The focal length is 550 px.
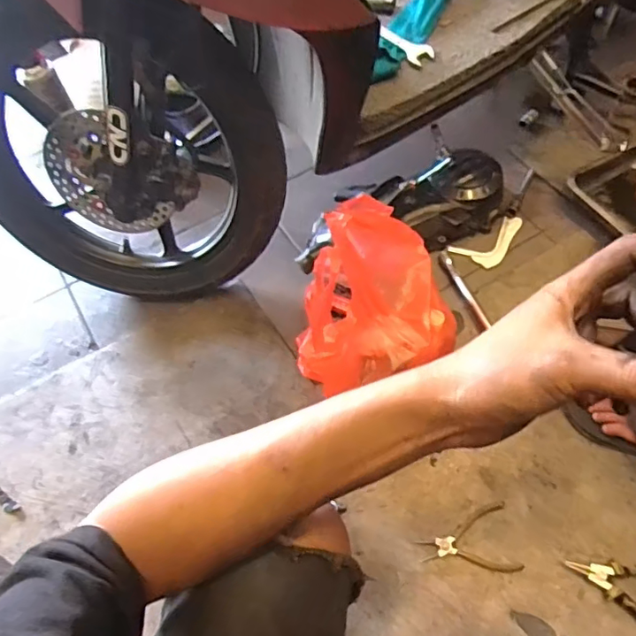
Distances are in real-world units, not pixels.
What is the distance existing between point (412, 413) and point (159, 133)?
2.031 feet

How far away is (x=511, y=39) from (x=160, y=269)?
663 mm

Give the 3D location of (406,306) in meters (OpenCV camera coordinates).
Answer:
(0.136, -0.016, 0.847)

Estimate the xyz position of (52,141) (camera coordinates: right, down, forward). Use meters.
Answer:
(-0.361, -0.237, 0.812)

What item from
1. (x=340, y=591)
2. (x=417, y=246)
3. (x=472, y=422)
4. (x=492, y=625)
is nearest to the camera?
(x=472, y=422)

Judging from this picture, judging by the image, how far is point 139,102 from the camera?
2.430ft

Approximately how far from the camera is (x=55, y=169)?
0.838 m

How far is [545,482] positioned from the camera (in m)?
0.782

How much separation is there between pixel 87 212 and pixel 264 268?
12.19 inches

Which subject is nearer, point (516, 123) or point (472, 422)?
point (472, 422)

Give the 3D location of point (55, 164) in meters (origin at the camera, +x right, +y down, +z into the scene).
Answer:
(-0.369, -0.213, 0.834)

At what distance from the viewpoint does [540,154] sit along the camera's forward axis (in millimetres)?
1161

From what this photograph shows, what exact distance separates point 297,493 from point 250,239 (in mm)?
646

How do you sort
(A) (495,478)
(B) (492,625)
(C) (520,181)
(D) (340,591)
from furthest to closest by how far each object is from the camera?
(C) (520,181) → (A) (495,478) → (B) (492,625) → (D) (340,591)

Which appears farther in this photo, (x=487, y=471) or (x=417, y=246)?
(x=417, y=246)

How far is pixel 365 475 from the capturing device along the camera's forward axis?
31.7cm

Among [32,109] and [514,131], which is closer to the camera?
[32,109]

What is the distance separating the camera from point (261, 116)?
79.4cm

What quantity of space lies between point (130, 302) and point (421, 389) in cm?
84.3

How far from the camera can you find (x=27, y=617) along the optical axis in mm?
275

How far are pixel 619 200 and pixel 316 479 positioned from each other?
39.41 inches

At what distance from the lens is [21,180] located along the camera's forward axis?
887 mm

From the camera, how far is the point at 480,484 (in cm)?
78.6
